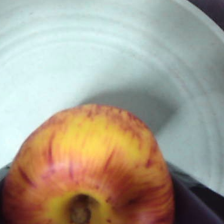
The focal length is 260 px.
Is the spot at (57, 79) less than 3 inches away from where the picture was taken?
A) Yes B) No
B
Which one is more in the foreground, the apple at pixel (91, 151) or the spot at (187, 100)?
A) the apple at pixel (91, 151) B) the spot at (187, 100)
A
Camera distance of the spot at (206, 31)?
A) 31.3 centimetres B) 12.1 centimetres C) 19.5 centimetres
B
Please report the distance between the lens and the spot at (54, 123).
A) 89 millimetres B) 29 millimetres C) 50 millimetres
A
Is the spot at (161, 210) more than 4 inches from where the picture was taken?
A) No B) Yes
A
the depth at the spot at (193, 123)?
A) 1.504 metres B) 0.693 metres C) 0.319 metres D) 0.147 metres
D
